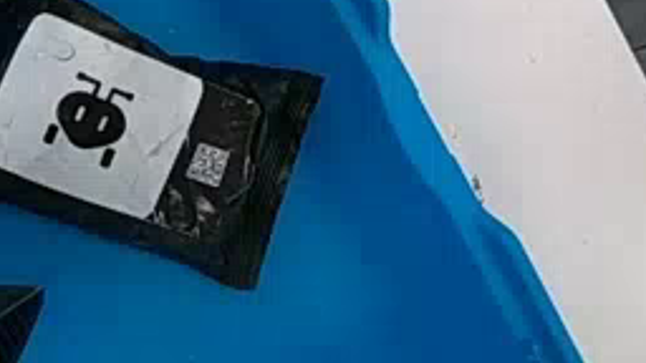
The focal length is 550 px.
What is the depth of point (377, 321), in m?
0.250
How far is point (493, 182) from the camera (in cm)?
28.4
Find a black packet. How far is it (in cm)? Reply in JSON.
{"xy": [137, 142], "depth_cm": 19.3}
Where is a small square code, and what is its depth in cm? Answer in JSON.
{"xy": [208, 167], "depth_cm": 20.1}
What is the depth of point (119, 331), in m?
0.217
